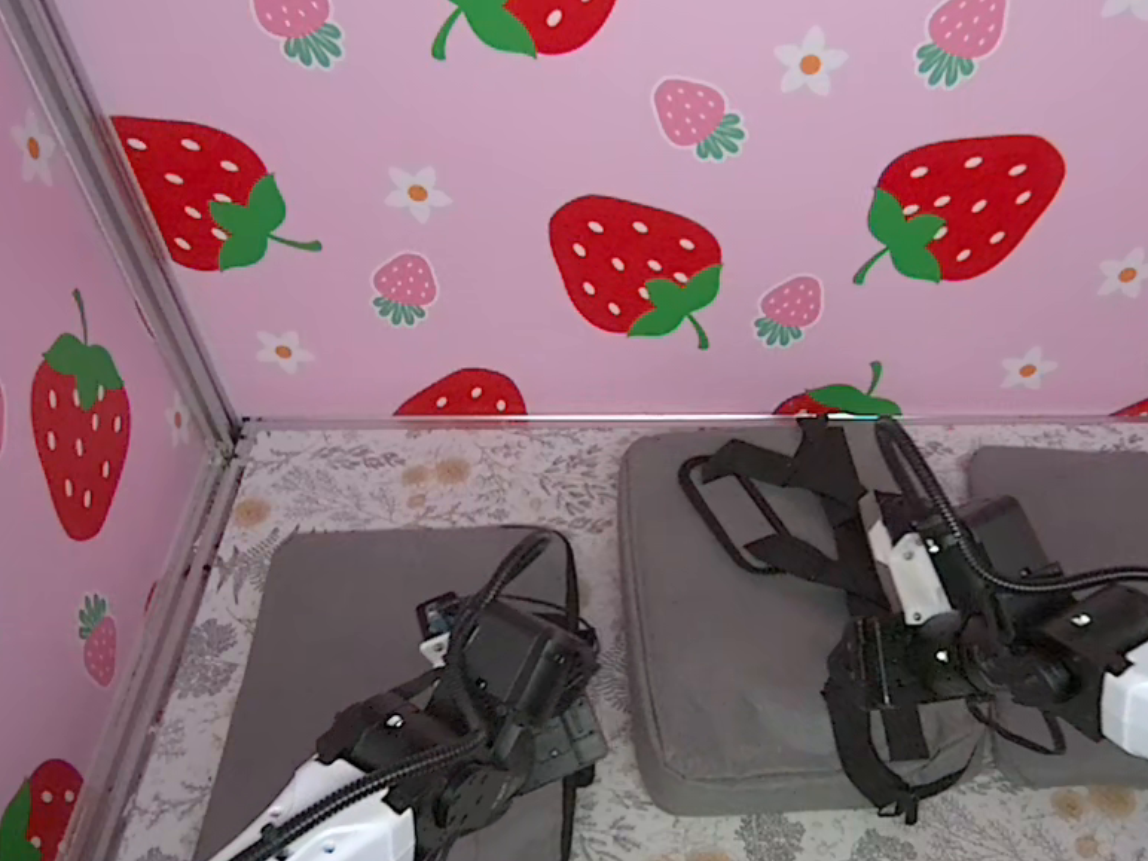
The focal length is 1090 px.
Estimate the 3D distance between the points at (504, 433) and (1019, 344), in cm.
58.5
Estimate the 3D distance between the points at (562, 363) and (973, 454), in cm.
46.7
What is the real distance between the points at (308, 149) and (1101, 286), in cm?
80.4
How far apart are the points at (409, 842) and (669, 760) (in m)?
0.363
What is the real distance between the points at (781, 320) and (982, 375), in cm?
24.5
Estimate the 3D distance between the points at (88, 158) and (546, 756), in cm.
69.2
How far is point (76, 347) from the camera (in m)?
0.992
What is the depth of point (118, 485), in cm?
106.2
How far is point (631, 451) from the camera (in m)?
1.132
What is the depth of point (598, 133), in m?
1.001
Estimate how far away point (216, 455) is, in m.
1.266
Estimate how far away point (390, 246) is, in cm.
109.5
